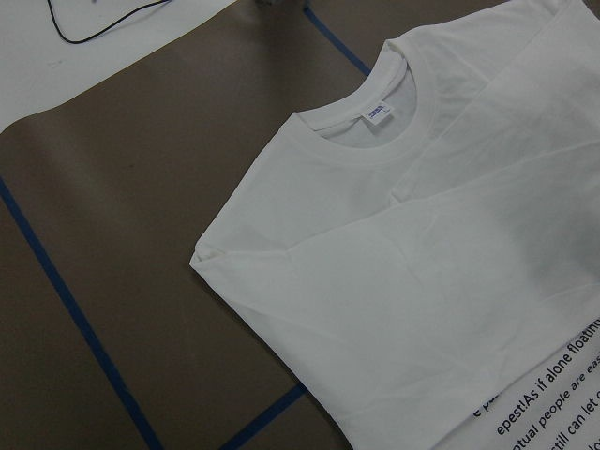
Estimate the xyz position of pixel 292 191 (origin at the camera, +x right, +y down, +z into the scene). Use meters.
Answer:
(-0.008, -0.037, 0.450)

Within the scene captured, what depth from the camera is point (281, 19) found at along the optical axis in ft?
1.752

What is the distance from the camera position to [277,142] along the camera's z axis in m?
0.470

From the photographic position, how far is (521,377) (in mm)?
382

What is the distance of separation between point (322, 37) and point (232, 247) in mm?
282

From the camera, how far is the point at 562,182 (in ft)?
1.479

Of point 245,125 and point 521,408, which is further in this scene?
point 245,125

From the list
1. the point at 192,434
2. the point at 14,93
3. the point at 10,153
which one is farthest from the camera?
the point at 14,93

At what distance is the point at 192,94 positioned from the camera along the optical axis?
49.5 cm

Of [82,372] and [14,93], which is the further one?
[14,93]

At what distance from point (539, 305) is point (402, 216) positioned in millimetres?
150

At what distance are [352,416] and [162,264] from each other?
0.224m

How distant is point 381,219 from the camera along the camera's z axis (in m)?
0.438

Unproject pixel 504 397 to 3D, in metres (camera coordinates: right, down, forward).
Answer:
(0.177, 0.147, 0.376)

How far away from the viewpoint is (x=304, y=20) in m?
0.534

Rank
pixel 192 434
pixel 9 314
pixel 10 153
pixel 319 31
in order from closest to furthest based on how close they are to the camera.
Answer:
1. pixel 192 434
2. pixel 9 314
3. pixel 10 153
4. pixel 319 31

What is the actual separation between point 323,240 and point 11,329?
0.991 feet

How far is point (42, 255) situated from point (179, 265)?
0.136 meters

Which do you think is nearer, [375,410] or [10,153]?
[375,410]

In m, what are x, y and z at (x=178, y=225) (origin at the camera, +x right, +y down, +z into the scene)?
(-0.122, -0.002, 0.438)

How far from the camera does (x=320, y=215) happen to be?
44.1 centimetres

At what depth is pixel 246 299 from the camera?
16.08 inches

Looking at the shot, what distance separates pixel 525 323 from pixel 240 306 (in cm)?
26.3
